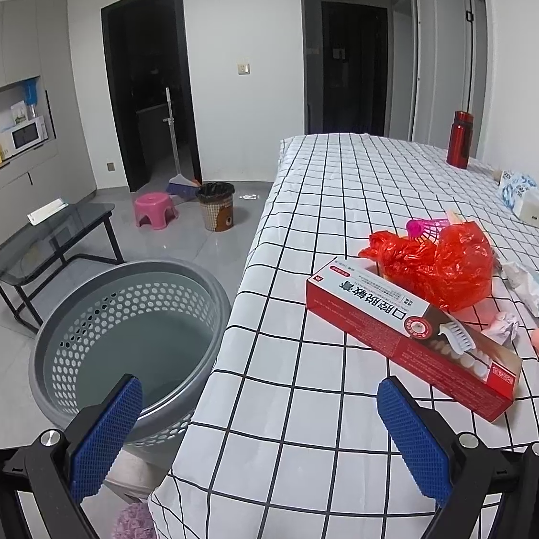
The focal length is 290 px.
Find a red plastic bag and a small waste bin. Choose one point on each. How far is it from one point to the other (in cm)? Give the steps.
Red plastic bag: pixel (450, 271), depth: about 23.2 cm
Small waste bin: pixel (216, 196), depth: about 174.8 cm
Offset in the image plane: about 74.5 cm
Depth offset = 174.8 - 23.2 = 151.6 cm
Total distance = sqrt(offset in the image plane^2 + depth offset^2) = sqrt(74.5^2 + 151.6^2) = 168.9 cm
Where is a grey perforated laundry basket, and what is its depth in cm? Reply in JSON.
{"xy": [149, 319], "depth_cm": 45.3}
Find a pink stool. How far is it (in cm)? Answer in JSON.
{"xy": [152, 204], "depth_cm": 189.9}
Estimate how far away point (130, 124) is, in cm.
233.0
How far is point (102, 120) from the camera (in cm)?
217.5
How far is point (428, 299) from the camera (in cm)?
26.0
